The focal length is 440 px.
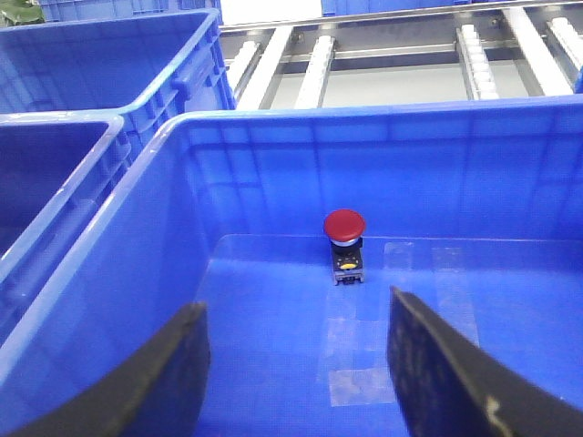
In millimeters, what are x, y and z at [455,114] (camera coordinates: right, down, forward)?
(133, -78, 370)

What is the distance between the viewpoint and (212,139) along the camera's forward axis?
431 mm

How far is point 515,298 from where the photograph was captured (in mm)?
401

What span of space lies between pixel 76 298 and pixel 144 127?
0.224 m

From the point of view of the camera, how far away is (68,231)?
1.106ft

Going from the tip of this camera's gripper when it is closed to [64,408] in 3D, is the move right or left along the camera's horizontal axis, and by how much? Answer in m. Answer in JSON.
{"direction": "left", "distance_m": 0.037}

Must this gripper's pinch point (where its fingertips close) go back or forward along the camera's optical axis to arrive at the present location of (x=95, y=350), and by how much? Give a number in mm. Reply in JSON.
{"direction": "forward", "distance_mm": 195}

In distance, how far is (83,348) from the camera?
30.2 cm

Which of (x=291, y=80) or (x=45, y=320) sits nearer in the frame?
(x=45, y=320)

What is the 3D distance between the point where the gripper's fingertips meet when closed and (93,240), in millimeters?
246

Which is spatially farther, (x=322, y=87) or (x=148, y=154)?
(x=322, y=87)

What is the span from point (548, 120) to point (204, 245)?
0.343m

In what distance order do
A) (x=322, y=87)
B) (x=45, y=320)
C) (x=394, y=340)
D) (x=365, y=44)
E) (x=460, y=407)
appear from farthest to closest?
(x=365, y=44) > (x=322, y=87) > (x=45, y=320) > (x=394, y=340) > (x=460, y=407)

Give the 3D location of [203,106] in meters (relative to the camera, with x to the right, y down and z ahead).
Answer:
(-0.126, -0.141, 0.618)

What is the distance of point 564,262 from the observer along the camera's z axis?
0.420 meters

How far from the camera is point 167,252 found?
0.404 m

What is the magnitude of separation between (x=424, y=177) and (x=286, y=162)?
131mm

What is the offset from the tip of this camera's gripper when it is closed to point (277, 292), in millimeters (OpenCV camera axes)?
(-18, 52, 328)

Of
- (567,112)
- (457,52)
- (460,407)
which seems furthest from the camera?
(457,52)

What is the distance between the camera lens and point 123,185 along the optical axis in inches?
14.03

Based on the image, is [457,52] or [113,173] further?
[457,52]

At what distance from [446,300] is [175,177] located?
27.5 cm

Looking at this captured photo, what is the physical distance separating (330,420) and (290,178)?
219 millimetres

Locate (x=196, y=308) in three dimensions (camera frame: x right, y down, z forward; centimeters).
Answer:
(-2.4, 2.4, 11.0)

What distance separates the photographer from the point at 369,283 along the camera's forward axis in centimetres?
43.6

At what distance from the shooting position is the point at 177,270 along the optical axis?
0.423 m

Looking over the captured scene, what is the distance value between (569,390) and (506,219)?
15.8 cm
